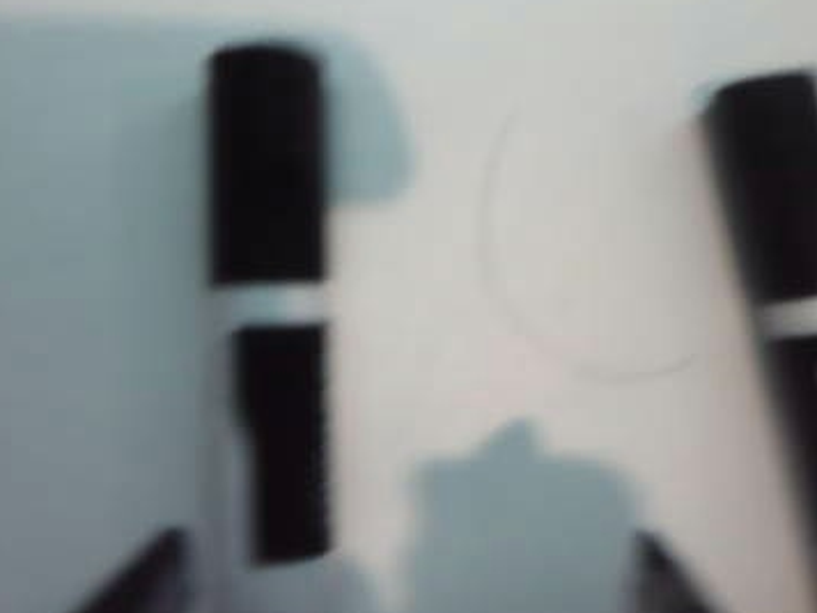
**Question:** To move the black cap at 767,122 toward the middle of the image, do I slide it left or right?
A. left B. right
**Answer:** A

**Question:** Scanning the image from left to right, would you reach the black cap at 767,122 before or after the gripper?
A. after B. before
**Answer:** A

